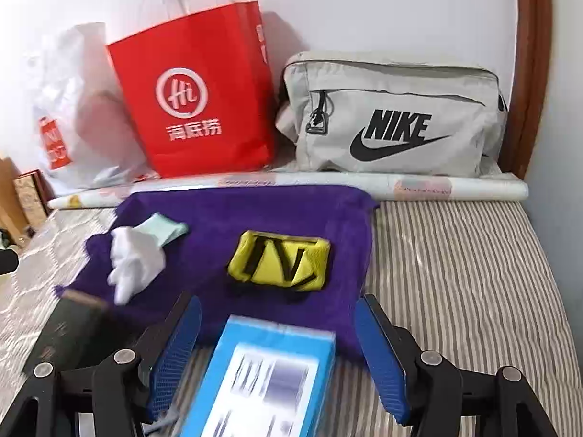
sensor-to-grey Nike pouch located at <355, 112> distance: 367 mm.
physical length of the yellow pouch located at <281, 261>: 98 mm.
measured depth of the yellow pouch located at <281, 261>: 321 mm.
